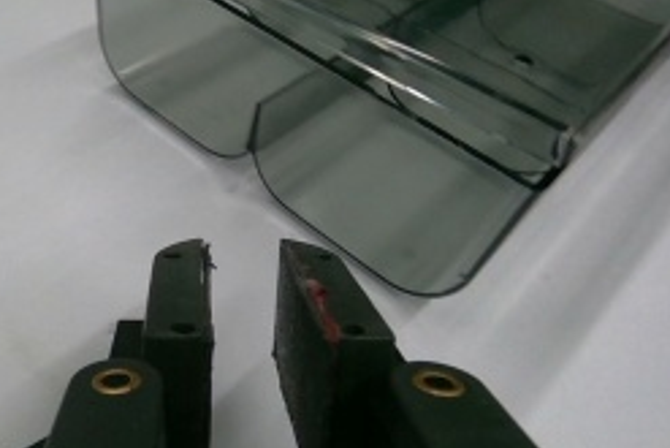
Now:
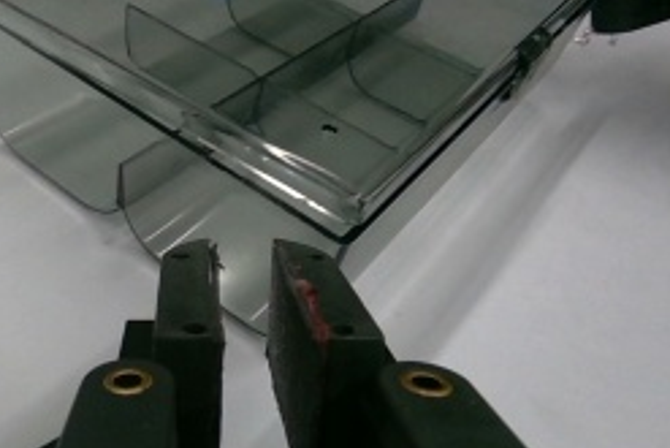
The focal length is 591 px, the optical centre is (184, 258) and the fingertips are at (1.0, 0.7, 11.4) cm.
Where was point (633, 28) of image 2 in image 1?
out of view
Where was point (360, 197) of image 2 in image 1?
[569, 132]
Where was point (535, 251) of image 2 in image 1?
out of view
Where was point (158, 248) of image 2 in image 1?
[288, 197]
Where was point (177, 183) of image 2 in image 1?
[318, 122]
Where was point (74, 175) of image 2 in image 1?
[198, 116]
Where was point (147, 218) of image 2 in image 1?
[279, 163]
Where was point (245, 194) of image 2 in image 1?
[398, 134]
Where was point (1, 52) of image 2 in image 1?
out of view
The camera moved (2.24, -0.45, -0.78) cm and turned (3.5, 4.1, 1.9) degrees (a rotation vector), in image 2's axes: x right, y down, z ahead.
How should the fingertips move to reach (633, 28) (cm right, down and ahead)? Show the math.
In image 1: out of view, so can't triangulate
Estimated depth ≈ 21.6 cm
Right of the camera ≈ 16.6 cm
Down from the camera ≈ -8.5 cm
From the fingertips = (right, down, depth) − fingertips = (16.6, -8.5, 21.6) − (1.0, 0.7, 11.4) = (15.6, -9.2, 10.2) cm
Between the fingers? no
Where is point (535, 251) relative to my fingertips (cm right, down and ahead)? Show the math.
In image 1: out of view, so can't triangulate
Estimated depth ≈ 18.4 cm
Right of the camera = (x − centre x) × depth / focal length = (535 − 184) × 18.4 / 591 = 10.9 cm
Down from the camera = (y − centre y) × depth / focal length = (251 − 258) × 18.4 / 591 = -0.2 cm
From the fingertips = (right, down, depth) − fingertips = (10.9, -0.2, 18.4) − (1.0, 0.7, 11.4) = (9.9, -0.9, 7.0) cm
Between the fingers? no
